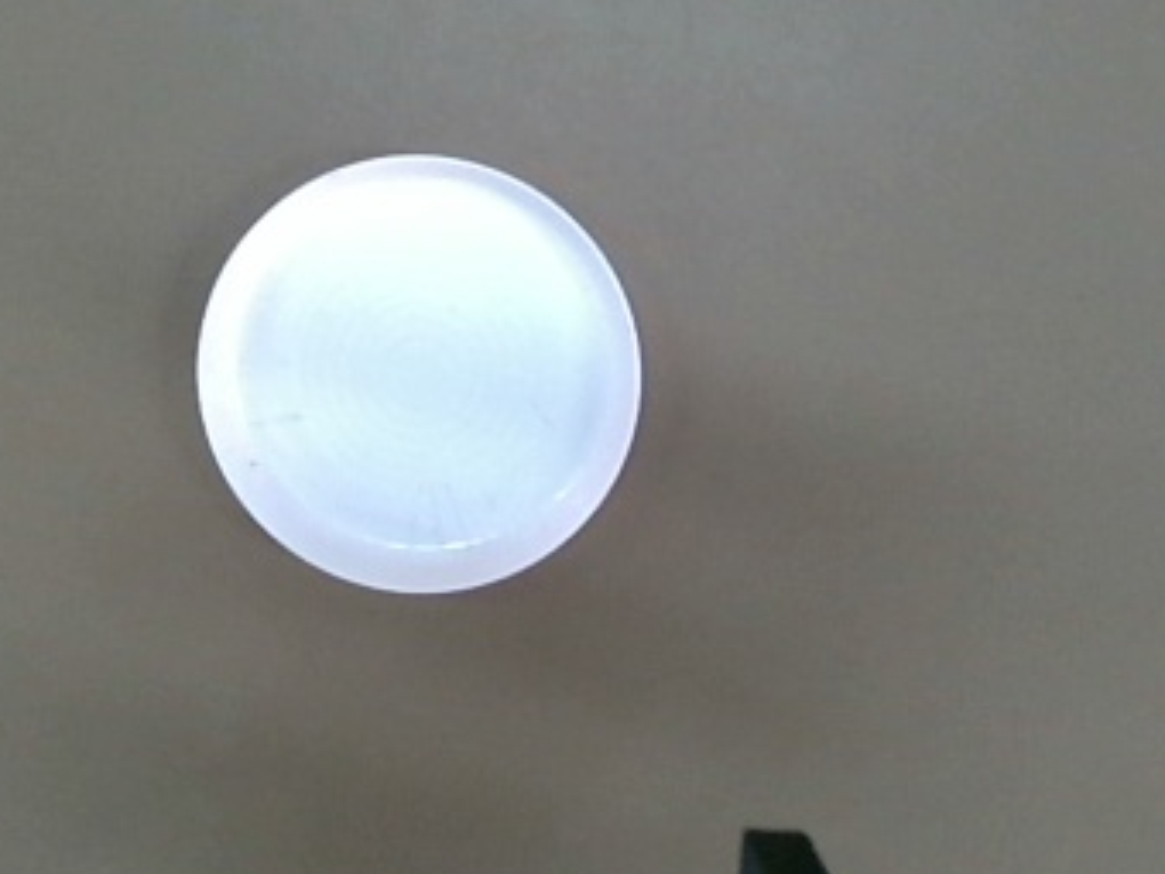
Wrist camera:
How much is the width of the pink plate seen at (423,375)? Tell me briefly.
For the pink plate seen at (423,375), the width is 7.3 in.
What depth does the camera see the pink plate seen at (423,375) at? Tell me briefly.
The camera sees the pink plate seen at (423,375) at a depth of 22.1 in.
